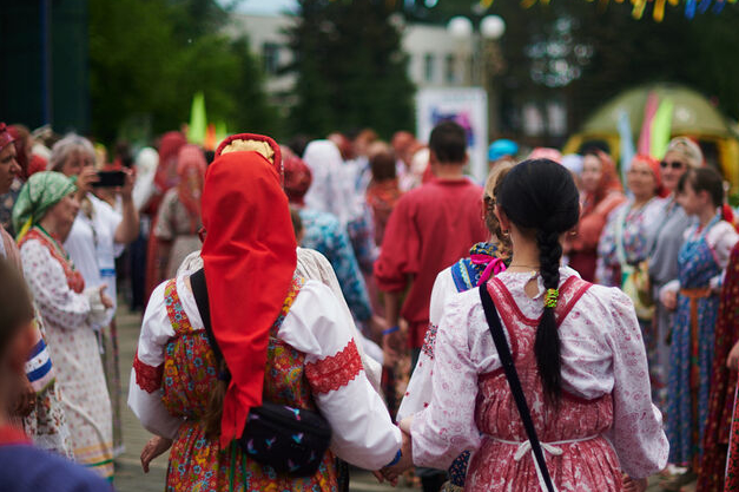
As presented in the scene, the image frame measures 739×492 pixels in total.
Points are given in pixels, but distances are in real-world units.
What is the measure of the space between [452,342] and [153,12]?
129ft

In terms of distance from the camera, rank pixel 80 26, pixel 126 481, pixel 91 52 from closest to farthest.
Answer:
1. pixel 126 481
2. pixel 80 26
3. pixel 91 52

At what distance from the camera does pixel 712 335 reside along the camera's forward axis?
7323 mm

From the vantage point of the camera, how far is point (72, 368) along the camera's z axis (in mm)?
6621

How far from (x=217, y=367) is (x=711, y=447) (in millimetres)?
3365

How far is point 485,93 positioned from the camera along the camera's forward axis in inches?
684

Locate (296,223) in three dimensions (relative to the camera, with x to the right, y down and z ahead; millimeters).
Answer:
(-426, -131, 6694)

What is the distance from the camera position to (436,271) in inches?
264

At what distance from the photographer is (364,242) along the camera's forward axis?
866cm

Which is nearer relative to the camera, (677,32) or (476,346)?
(476,346)

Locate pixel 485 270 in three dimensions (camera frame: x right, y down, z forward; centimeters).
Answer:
(42, 9, 414)

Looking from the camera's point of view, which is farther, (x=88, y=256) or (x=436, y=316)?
(x=88, y=256)

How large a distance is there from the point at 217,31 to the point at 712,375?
65.1 m

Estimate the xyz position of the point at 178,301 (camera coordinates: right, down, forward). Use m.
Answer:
(-0.57, 0.17, 3.42)

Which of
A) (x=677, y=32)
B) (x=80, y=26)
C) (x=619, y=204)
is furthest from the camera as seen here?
(x=677, y=32)

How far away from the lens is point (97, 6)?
36358mm

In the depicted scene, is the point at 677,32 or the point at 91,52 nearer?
the point at 91,52

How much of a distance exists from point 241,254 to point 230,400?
16.6 inches

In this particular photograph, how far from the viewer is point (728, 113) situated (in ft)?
151

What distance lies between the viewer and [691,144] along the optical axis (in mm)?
8593

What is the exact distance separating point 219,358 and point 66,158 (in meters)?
4.88

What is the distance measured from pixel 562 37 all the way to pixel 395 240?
176 ft

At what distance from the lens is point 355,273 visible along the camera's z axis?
7.35m
